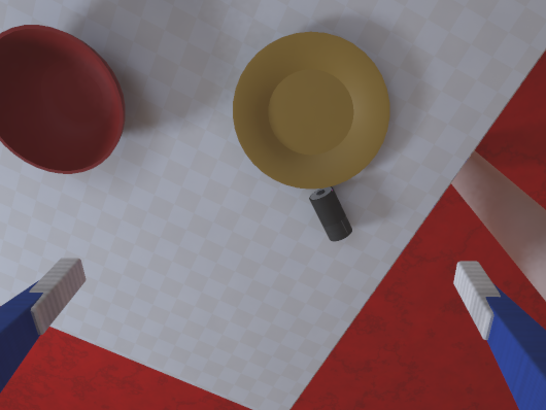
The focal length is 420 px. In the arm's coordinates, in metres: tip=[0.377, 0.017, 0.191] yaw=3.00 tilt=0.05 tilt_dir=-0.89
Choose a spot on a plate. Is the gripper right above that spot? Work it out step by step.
Plate: at (311, 110)
Where the gripper would land: (306, 99)
Gap right in the image ≈ 0.005 m
Gap up in the image ≈ -0.009 m
Image right, in the arm's axes = (cos(yaw), sin(yaw)) = (cos(3.00), sin(3.00)) = (-0.990, 0.141)
Image up, in the arm's axes = (-sin(yaw), cos(yaw)) = (-0.141, -0.990)
Move = gap right · image right + gap up · image up = 0.005 · (-0.990, 0.141) + (-0.009) · (-0.141, -0.990) = (-0.004, 0.010) m
Goal = tip + move = (0.377, 0.017) + (-0.004, 0.010) = (0.373, 0.027) m
Distance to move = √((-0.004)² + 0.010²) = 0.011 m
Lined up (within 0.02 m)? 0.011 < 0.02, so yes
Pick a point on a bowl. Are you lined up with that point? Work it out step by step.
Bowl: at (50, 99)
Where the gripper would land: (306, 99)
Gap right in the image ≈ -0.245 m
Gap up in the image ≈ -0.001 m
Image right, in the arm's axes = (cos(yaw), sin(yaw)) = (cos(3.00), sin(3.00)) = (-0.990, 0.141)
Image up, in the arm's axes = (-sin(yaw), cos(yaw)) = (-0.141, -0.990)
Move = gap right · image right + gap up · image up = -0.245 · (-0.990, 0.141) + (-0.001) · (-0.141, -0.990) = (0.243, -0.034) m
Goal = tip + move = (0.377, 0.017) + (0.243, -0.034) = (0.620, -0.017) m
Distance to move = √(0.243² + (-0.034)²) = 0.245 m
Lined up (within 0.02 m)? 0.245 ≥ 0.02, so no
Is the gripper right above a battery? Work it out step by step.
Battery: at (331, 213)
Where the gripper would land: (306, 99)
Gap right in the image ≈ 0.026 m
Gap up in the image ≈ -0.105 m
Image right, in the arm's axes = (cos(yaw), sin(yaw)) = (cos(3.00), sin(3.00)) = (-0.990, 0.141)
Image up, in the arm's axes = (-sin(yaw), cos(yaw)) = (-0.141, -0.990)
Move = gap right · image right + gap up · image up = 0.026 · (-0.990, 0.141) + (-0.105) · (-0.141, -0.990) = (-0.011, 0.108) m
Goal = tip + move = (0.377, 0.017) + (-0.011, 0.108) = (0.366, 0.125) m
Distance to move = √((-0.011)² + 0.108²) = 0.109 m
Lined up (within 0.02 m)? 0.109 ≥ 0.02, so no
